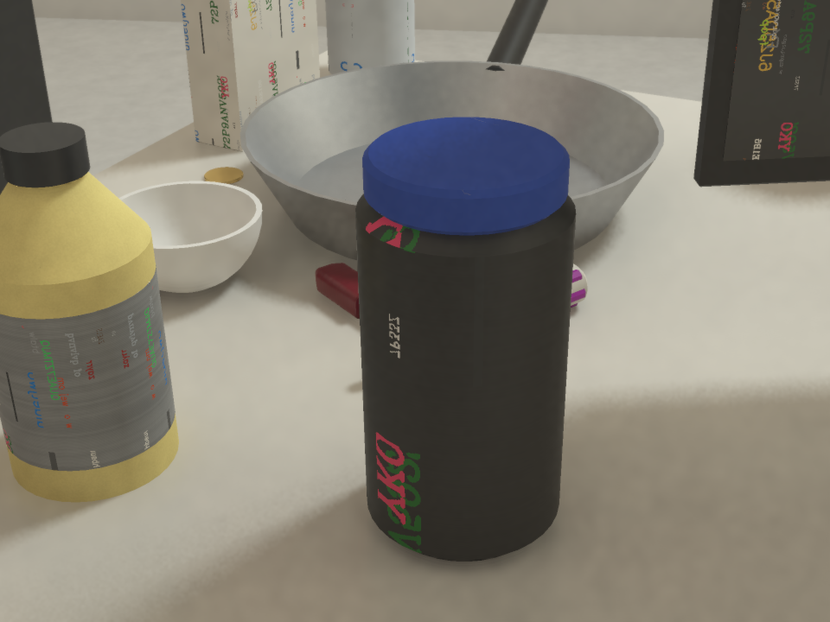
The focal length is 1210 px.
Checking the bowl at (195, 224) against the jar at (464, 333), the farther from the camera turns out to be the bowl.
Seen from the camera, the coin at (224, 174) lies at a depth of 74.1 centimeters.
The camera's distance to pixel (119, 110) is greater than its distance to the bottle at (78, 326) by 307.9 centimeters.
